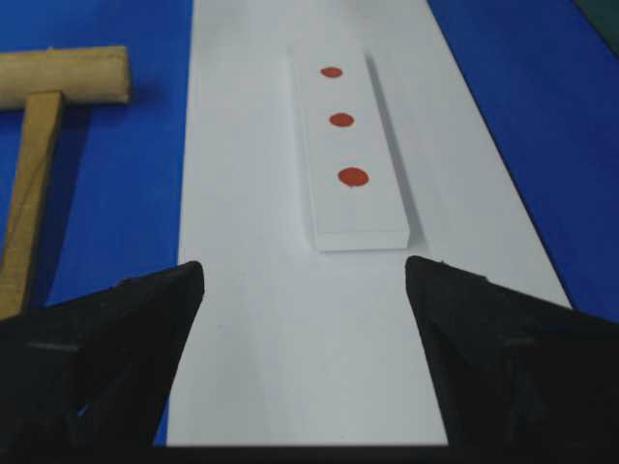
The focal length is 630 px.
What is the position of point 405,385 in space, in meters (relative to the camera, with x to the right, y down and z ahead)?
(0.052, 0.074, 0.324)

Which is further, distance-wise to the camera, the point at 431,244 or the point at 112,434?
the point at 431,244

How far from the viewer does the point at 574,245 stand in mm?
396

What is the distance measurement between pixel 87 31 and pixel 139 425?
0.510m

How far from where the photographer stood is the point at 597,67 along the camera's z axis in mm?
536

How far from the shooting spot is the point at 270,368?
328 mm

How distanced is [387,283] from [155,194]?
0.543 feet

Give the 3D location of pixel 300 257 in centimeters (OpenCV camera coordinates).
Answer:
(-0.3, 1.0, 38.1)

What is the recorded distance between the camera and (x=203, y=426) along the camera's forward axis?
0.305m

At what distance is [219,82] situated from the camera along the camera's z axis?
50.4 centimetres

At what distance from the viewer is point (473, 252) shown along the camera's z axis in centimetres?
38.9

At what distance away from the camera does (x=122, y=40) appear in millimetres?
551

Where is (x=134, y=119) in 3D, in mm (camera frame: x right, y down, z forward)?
(-128, -92, 473)

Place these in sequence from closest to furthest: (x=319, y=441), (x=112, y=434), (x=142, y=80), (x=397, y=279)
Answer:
(x=112, y=434), (x=319, y=441), (x=397, y=279), (x=142, y=80)

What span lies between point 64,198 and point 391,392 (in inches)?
9.70

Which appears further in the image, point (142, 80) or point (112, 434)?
point (142, 80)

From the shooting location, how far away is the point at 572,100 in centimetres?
50.3

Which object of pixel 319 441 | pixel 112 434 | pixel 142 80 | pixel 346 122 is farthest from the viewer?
pixel 142 80

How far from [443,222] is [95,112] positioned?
10.76 inches

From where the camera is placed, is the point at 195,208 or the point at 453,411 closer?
the point at 453,411

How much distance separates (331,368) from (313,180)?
128 mm

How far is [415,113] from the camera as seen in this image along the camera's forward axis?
484 mm
